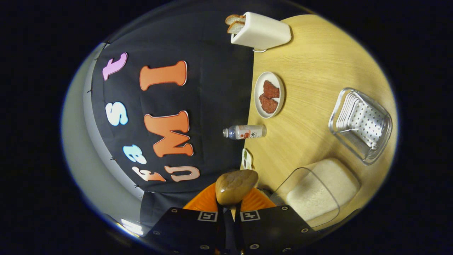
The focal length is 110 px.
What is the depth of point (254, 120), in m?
0.652
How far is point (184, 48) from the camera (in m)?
0.464
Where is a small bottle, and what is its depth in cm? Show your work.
Pixel: (244, 131)
Edges: (223, 132), (266, 131)
Size in the image = √((266 − 223)² + (132 − 131)²) = 43 px
Real size ≈ 20.0 cm
Distance = focal length × real size / size in the image = 110 × 20.0 / 43 = 51.2 cm
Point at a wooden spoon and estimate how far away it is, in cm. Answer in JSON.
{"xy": [236, 186], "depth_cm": 8.8}
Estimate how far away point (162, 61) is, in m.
0.473
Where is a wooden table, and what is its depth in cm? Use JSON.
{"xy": [311, 71], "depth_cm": 19.7}
